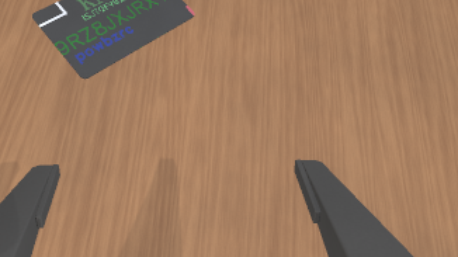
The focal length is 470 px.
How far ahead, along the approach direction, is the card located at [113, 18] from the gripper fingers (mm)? roughly 156 millimetres
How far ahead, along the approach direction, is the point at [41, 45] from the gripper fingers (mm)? roughly 132 millimetres
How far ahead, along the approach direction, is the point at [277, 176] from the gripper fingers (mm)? roughly 85 millimetres
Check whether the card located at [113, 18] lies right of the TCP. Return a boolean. false
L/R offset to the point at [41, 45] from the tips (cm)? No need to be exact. left: 8 centimetres
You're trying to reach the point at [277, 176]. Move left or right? right
